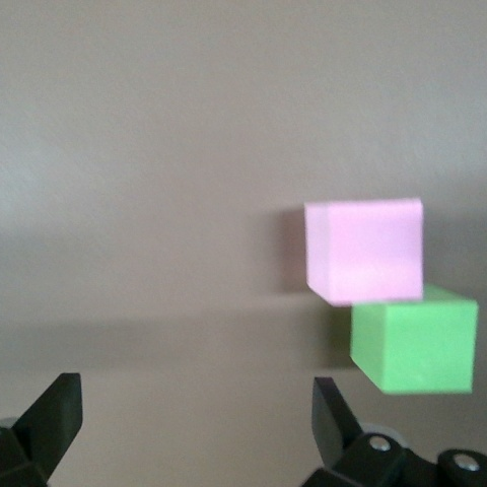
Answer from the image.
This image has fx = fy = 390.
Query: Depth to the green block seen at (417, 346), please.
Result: 254 millimetres or so.
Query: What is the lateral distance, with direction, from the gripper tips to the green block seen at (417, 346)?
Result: Something like 137 millimetres to the right.
